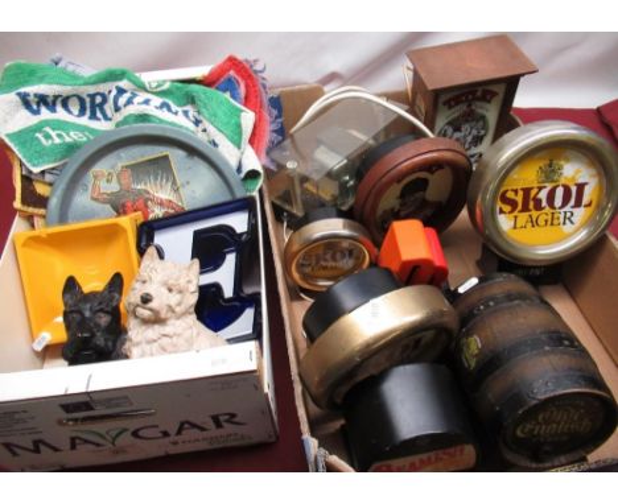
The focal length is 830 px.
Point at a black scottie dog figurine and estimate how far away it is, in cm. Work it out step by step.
Position in the image: (93, 322)
Edge pixels: (89, 363), (114, 273)
Size in the image = √((114 - 89)² + (363 - 273)²) = 93 px
Real size ≈ 11.9 cm
Depth = focal length · real size / size in the image = 830 · 11.9 / 93 = 106.2 cm
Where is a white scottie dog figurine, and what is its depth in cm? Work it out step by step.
Position in the image: (165, 310)
Edge pixels: (153, 247), (169, 352)
Size in the image = √((169 - 153)² + (352 - 247)²) = 106 px
Real size ≈ 13.4 cm
Depth = focal length · real size / size in the image = 830 · 13.4 / 106 = 104.9 cm
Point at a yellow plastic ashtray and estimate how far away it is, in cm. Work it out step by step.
Position in the image: (75, 260)
Edge pixels: (27, 305), (140, 214)
Size in the image = √((140 - 27)² + (305 - 214)²) = 145 px
Real size ≈ 21.1 cm
Depth = focal length · real size / size in the image = 830 · 21.1 / 145 = 120.8 cm
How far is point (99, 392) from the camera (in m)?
0.95
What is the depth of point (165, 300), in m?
1.03
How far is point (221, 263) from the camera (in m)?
1.19
